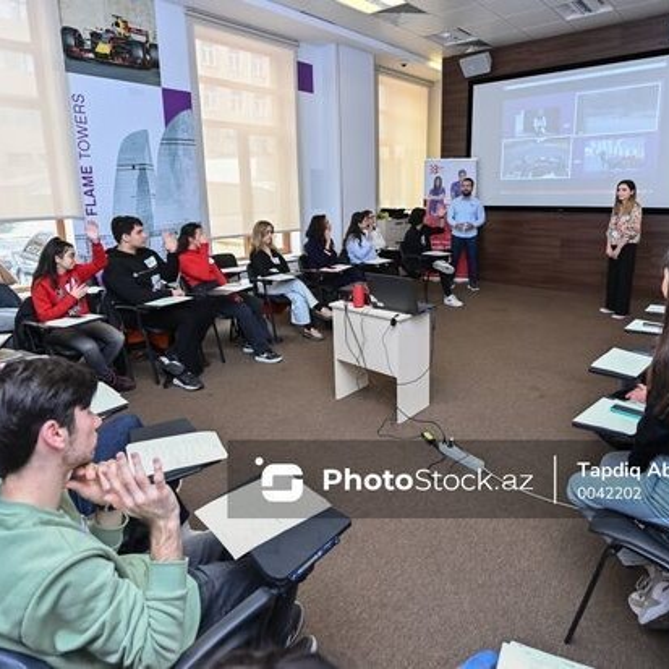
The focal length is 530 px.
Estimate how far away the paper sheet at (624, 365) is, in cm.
217.4
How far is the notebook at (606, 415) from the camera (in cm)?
181.6
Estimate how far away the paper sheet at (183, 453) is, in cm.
161.5
